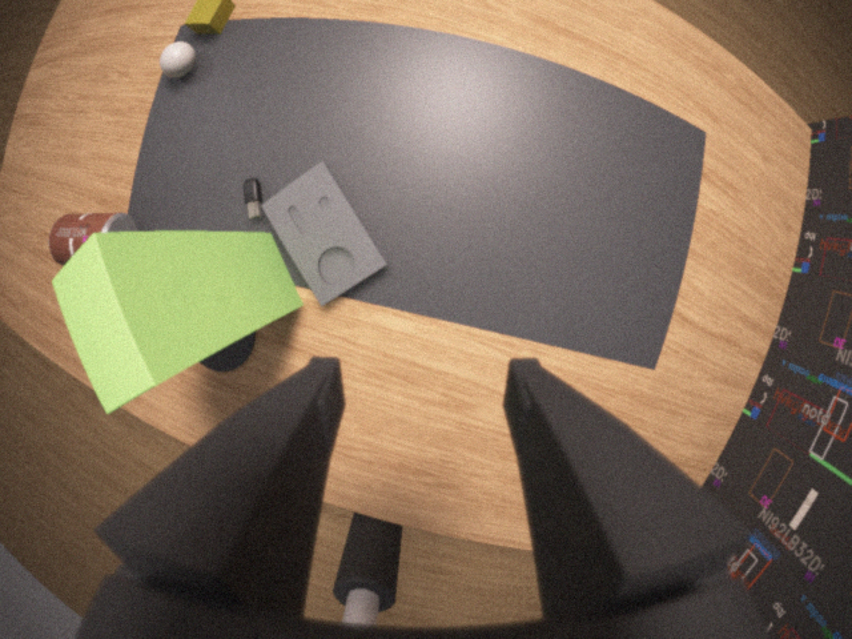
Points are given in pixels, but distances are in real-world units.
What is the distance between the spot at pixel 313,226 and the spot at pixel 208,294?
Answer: around 0.140 m
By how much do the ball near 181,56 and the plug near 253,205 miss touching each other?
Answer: around 0.165 m
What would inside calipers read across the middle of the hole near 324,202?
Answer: around 0.012 m
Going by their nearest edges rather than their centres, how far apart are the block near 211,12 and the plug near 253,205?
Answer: around 0.198 m
